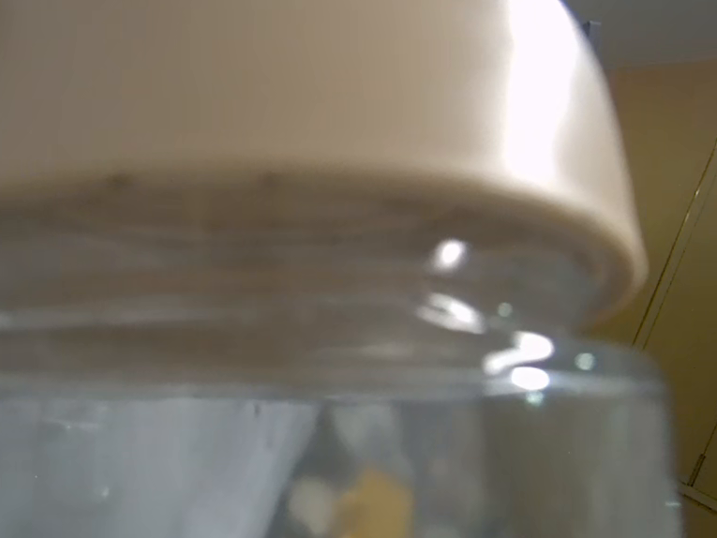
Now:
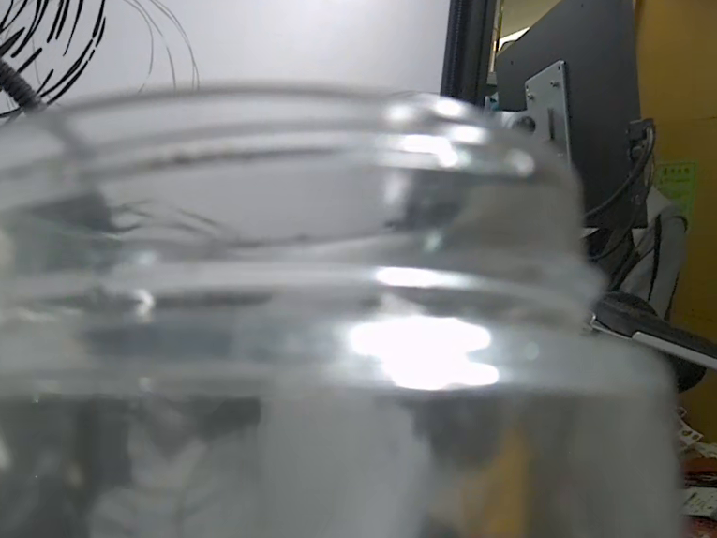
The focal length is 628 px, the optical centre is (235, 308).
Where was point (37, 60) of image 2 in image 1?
out of view
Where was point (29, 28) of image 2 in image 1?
out of view
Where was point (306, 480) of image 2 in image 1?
moved
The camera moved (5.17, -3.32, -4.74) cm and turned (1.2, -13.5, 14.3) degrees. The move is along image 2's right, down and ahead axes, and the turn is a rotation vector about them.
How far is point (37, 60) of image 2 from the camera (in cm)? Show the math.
Same point in image 1: out of view, so can't triangulate
Depth ≈ 65.3 cm
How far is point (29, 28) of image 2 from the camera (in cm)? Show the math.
Same point in image 1: out of view, so can't triangulate
Depth ≈ 64.8 cm
